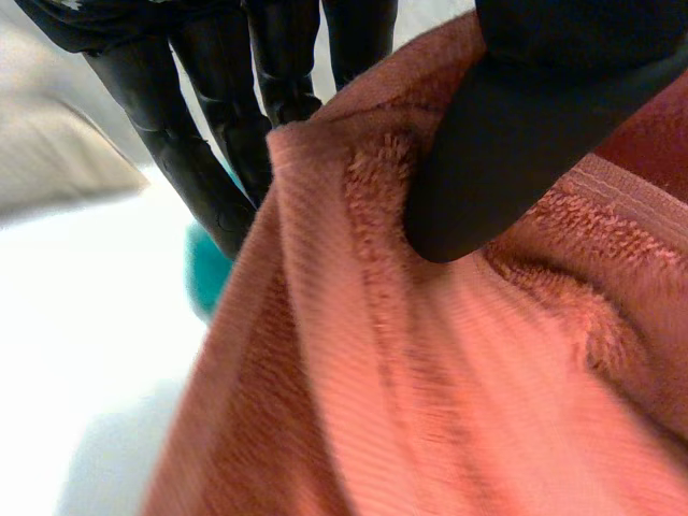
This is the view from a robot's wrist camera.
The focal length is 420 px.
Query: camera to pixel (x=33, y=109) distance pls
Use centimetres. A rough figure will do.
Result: 36 centimetres
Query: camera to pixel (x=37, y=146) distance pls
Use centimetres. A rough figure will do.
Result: 36 centimetres
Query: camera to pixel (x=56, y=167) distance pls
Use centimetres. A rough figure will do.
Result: 38 centimetres
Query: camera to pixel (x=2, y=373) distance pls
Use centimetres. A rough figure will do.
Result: 25 centimetres
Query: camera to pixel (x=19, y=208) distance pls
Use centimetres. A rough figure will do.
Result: 37 centimetres
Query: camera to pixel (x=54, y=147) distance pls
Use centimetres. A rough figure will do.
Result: 37 centimetres
